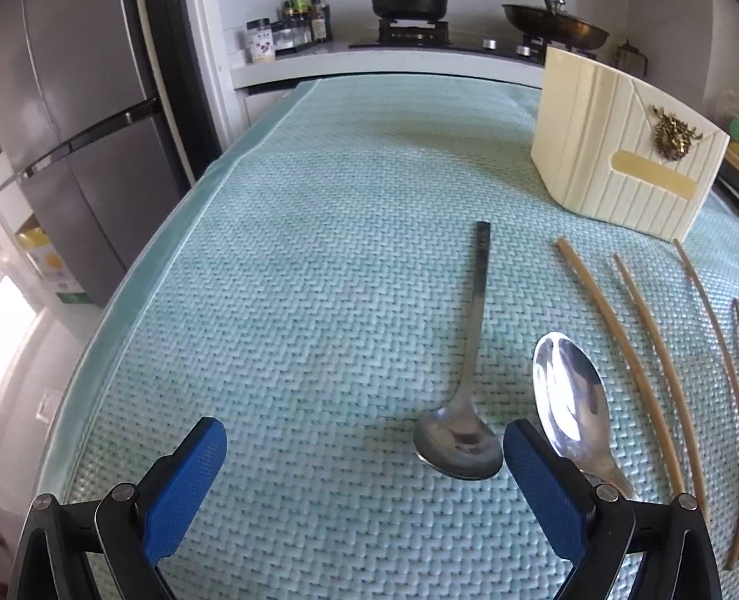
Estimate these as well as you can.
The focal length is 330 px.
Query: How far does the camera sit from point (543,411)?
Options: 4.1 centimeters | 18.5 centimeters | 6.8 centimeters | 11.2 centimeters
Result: 11.2 centimeters
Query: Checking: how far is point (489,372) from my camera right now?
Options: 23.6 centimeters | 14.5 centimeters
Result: 14.5 centimeters
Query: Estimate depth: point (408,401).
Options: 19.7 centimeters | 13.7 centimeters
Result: 13.7 centimeters
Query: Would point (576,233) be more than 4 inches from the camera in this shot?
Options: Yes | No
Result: Yes
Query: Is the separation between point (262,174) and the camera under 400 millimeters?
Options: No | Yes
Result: Yes
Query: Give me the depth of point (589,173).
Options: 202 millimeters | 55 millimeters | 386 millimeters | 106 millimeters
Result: 202 millimeters
